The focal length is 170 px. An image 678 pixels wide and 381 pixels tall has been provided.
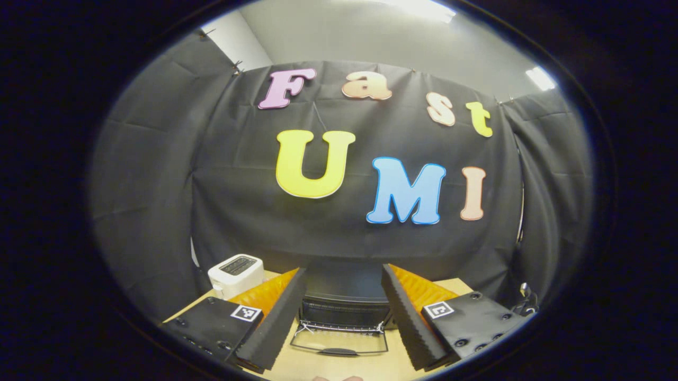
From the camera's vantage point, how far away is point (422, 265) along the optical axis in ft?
2.31

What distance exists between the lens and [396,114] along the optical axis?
0.71 metres

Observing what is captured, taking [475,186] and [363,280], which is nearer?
[363,280]

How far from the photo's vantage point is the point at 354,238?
723 millimetres

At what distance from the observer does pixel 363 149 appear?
74.1cm

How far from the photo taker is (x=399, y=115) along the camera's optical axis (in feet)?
2.33

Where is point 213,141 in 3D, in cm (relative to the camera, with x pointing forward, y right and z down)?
(70.2, -70.6, -34.2)

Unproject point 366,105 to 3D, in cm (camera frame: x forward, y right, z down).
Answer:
(71.6, 12.9, -50.1)

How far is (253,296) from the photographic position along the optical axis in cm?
8.4

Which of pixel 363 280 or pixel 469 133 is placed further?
pixel 469 133

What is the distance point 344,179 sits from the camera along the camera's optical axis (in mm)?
737

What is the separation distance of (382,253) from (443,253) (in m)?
0.34

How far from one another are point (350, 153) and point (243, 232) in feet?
2.21

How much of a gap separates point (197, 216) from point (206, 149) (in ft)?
1.40

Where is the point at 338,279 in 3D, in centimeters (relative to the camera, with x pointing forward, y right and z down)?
(48.3, -0.7, 30.9)

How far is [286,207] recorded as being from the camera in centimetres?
73.2

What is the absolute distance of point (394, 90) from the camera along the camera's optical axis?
27.35 inches

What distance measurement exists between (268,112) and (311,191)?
53.3 centimetres

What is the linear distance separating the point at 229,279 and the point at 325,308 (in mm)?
341

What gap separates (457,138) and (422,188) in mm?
388

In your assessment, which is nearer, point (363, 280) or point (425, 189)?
point (363, 280)
